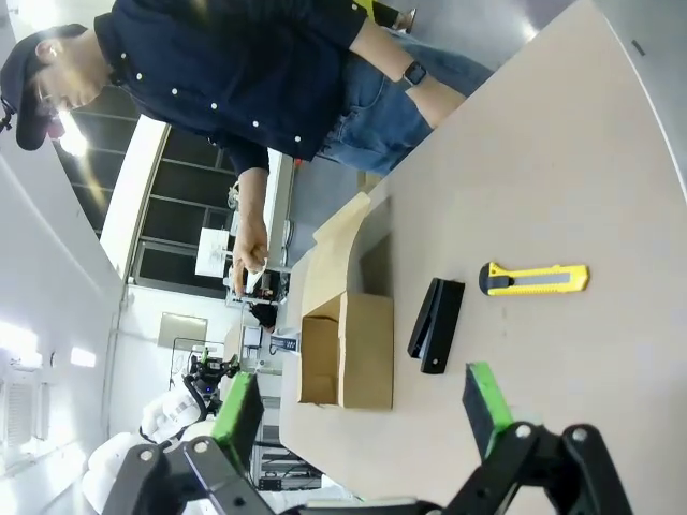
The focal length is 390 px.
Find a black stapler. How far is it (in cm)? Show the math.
Location: (435, 324)
Edges: (422, 372), (446, 280)
Size in the image = sqrt((446 - 422)**2 + (372 - 280)**2) = 95 px
Physical size ~ 12.0 cm
Distance = focal length * physical size / size in the image = 390 * 12.0 / 95 = 49.3 cm
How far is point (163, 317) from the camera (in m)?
5.705
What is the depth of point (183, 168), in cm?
647.4
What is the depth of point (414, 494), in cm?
47.2
